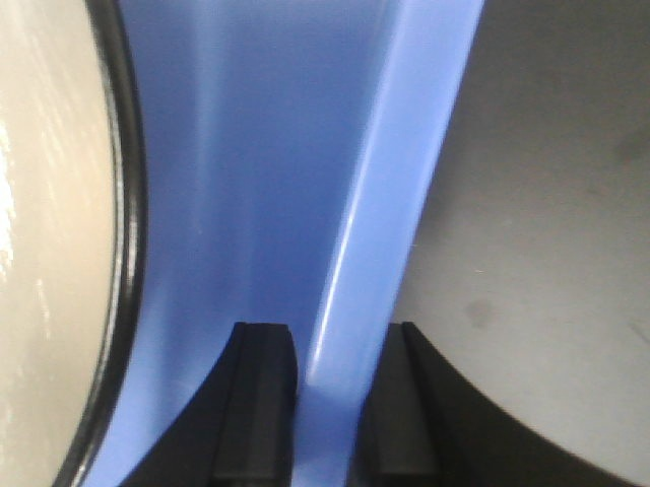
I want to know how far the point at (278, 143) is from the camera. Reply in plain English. I'd estimate 13.4 cm.
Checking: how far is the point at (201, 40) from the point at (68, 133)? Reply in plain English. Best guess: 4.9 cm.
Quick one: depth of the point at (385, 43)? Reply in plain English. It's roughly 12.0 cm from the lens.
